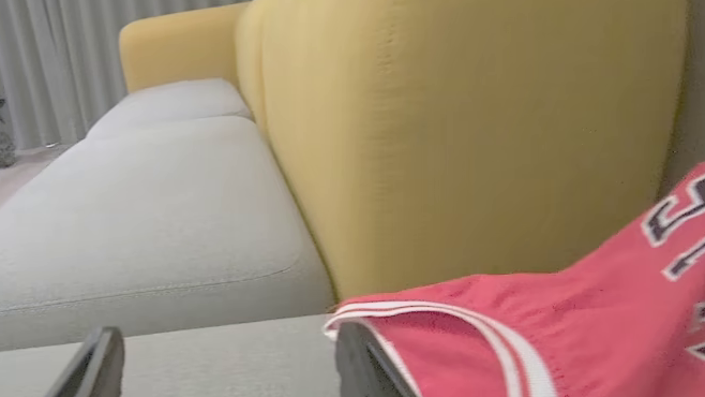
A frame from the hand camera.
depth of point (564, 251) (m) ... 0.593
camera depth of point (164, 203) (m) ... 0.760
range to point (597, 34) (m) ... 0.537
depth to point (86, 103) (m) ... 3.483
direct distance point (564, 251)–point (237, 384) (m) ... 0.394
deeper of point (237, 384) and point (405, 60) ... point (405, 60)
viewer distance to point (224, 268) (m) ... 0.604
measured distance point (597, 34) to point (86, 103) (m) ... 3.604
